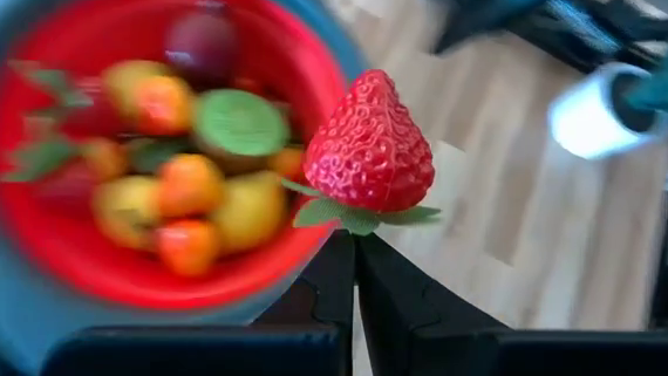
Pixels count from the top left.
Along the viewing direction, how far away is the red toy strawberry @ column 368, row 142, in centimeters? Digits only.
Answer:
9.5
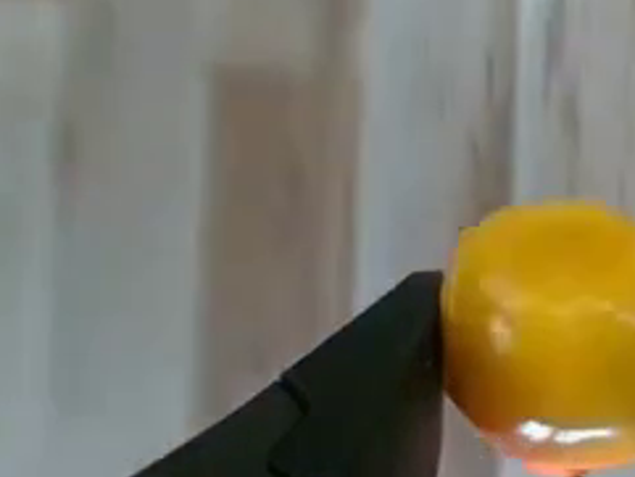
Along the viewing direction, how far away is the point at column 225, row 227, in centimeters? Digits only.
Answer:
25.3
